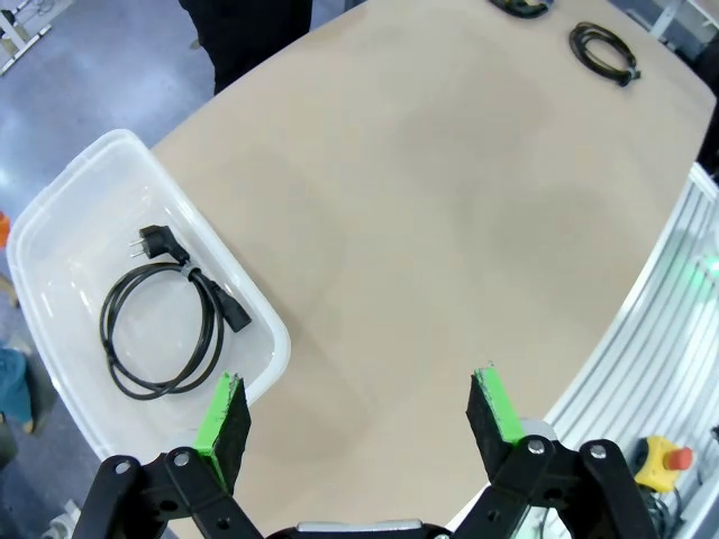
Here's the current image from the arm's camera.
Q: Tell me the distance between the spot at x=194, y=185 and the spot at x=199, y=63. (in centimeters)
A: ~157.1 cm
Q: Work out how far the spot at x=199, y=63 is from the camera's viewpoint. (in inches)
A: ~65.0 in
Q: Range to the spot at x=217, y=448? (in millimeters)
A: ~104 mm
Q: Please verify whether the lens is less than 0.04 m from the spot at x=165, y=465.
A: Nope
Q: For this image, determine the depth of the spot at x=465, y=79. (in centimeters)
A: ~53.3 cm
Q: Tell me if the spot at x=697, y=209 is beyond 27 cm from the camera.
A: Yep
